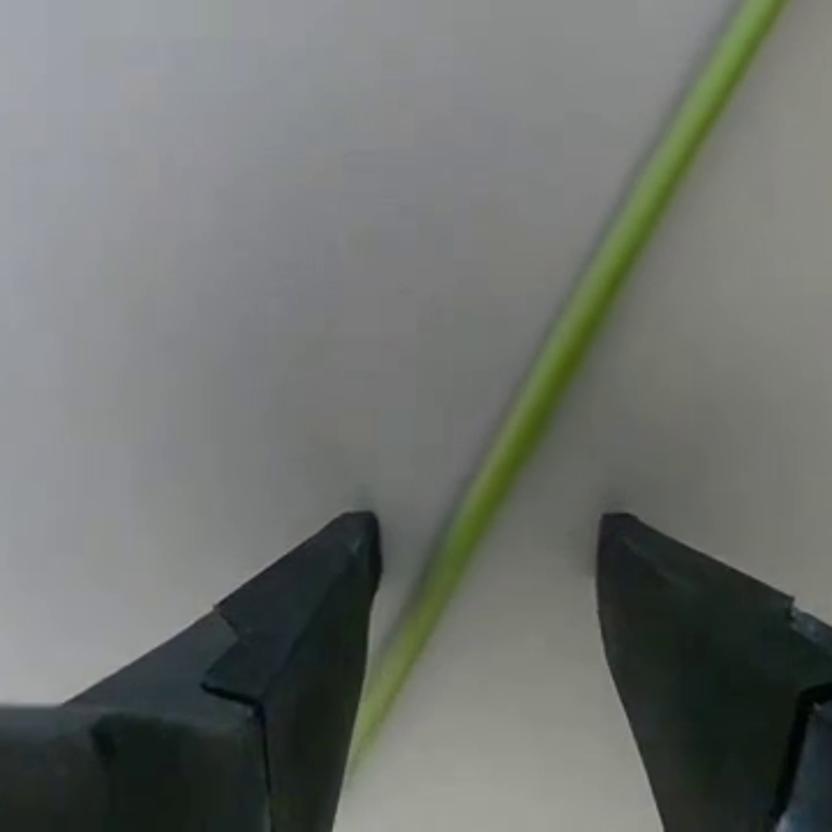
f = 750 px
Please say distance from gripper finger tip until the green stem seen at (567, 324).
Around 35 mm, I'd say.
